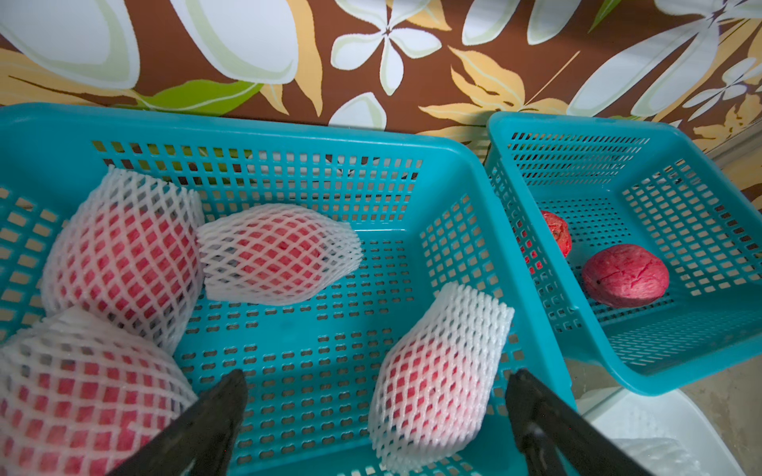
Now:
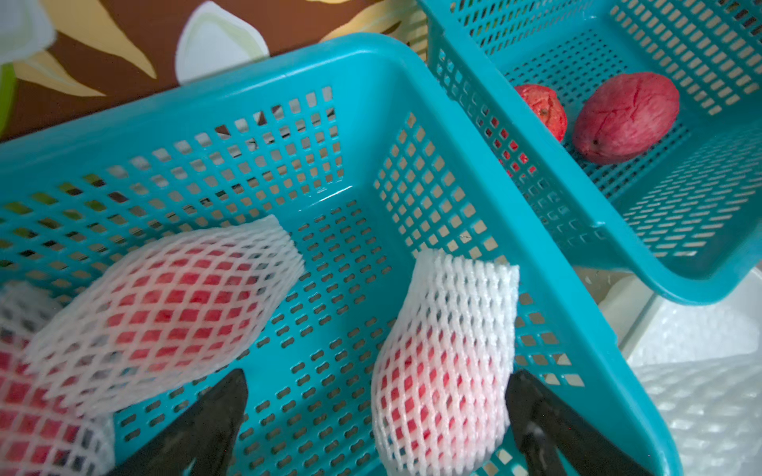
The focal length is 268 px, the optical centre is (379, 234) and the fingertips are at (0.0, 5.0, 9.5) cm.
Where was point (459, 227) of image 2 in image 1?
[478, 277]
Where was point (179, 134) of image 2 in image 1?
[312, 150]
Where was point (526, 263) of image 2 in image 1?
[520, 311]
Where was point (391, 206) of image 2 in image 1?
[429, 253]
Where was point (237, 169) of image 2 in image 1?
[334, 184]
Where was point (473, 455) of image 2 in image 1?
[452, 434]
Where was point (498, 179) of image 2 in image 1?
[514, 253]
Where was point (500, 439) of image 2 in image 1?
[474, 434]
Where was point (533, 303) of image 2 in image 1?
[518, 342]
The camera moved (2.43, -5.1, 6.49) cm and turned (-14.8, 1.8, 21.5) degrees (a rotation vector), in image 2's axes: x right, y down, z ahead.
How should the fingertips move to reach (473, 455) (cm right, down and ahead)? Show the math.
Match in image 1: (452, 434)
Lens distortion: small
Without the rotation = (452, 434) rotated by (14.8, -1.8, -21.5) degrees = (482, 310)
Parallax in y = 310 - 455 = -145 px
Pixels from centre = 310 - 234 = 76 px
Depth = (focal length · move down - pixels from centre · move ahead) / parallax = (268 · (-5.1) - 76 · 6.49) / (-145) = (-1366.8 - 493.24) / (-145) = -1860.04 / (-145) = 12.8 cm
Right of the camera ≈ 4.5 cm
Down from the camera ≈ 9.9 cm
Offset = (right, down, depth) - fingertips = (4.5, 9.9, 12.8) - (0.0, 5.0, 9.5) = (4.5, 4.9, 3.3) cm
If I closed now, would that point be between the fingertips? no
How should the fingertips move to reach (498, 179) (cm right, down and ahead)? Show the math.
Match in image 1: (514, 253)
Lens distortion: small, but non-square pixels can throw off triangulation
Estimated depth ≈ 13.8 cm
Right of the camera = (x - centre x) · depth / focal length = (498 - 379) · 13.8 / 268 = 6.1 cm
Down from the camera = (y - centre y) · depth / focal length = (179 - 234) · 13.8 / 268 = -2.8 cm
Offset = (right, down, depth) - fingertips = (6.1, -2.8, 13.8) - (0.0, 5.0, 9.5) = (6.1, -7.8, 4.3) cm
If I closed now, would that point be between the fingertips? no
